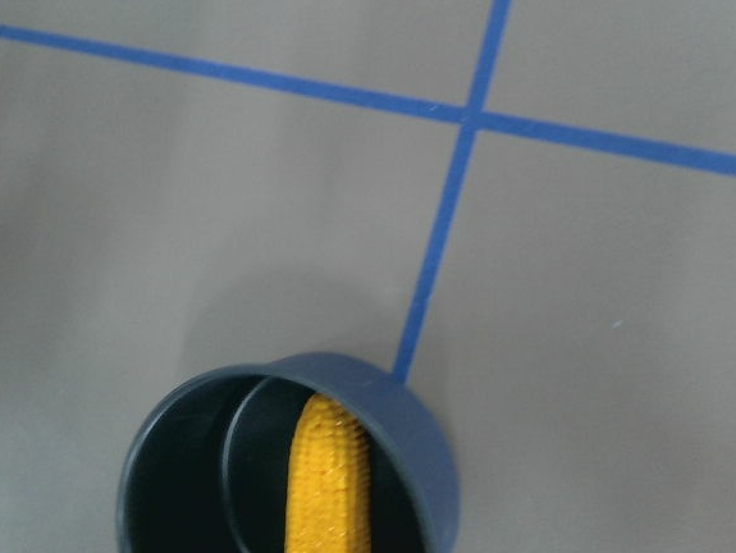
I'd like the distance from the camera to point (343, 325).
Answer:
Roughly 35.9 centimeters.
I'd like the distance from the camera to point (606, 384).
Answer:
Roughly 31.0 centimeters.
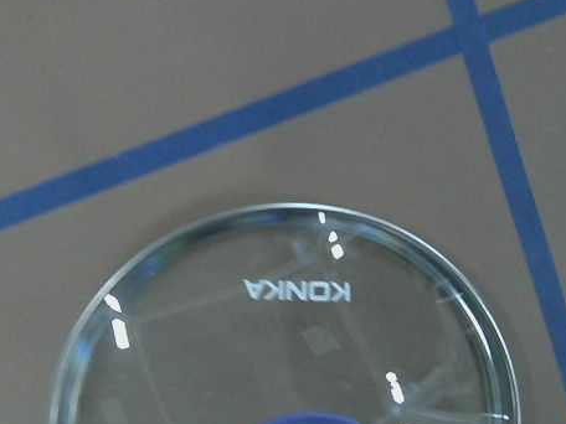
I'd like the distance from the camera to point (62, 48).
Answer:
Roughly 19.9 centimeters.
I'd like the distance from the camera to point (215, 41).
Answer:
Roughly 20.4 centimeters.
